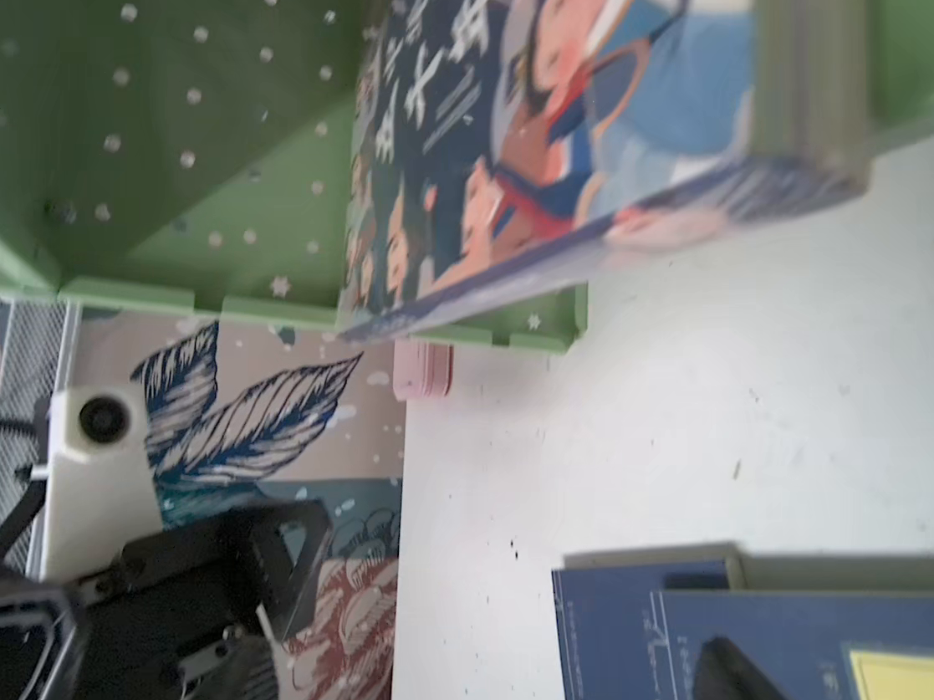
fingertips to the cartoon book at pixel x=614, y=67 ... 10 centimeters
